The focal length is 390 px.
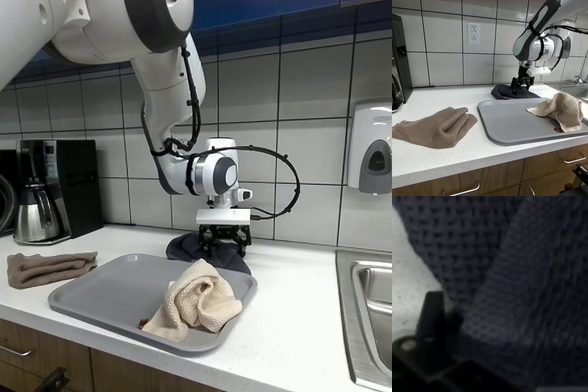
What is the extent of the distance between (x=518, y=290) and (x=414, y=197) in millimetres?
50

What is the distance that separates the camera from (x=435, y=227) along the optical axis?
13.7 cm

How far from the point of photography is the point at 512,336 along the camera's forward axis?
0.484ft

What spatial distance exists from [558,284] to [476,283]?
0.031 m

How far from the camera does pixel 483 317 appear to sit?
0.148 meters

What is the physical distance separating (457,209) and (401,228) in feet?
0.094

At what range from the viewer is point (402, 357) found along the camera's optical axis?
0.108m

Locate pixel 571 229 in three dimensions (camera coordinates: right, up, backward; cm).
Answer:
(2.9, 2.3, -13.6)

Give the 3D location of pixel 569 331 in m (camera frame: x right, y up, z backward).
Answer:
(0.030, -0.014, -0.151)

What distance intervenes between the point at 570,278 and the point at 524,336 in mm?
28

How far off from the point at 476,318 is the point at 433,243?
1.29 inches

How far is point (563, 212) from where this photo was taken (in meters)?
0.134

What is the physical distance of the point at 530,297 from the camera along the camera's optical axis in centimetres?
14.3

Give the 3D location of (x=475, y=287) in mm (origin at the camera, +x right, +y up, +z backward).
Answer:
(-6, 3, -148)

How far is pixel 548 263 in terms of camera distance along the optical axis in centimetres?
13.9

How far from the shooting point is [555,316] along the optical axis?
147 mm

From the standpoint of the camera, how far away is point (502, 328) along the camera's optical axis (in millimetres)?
147
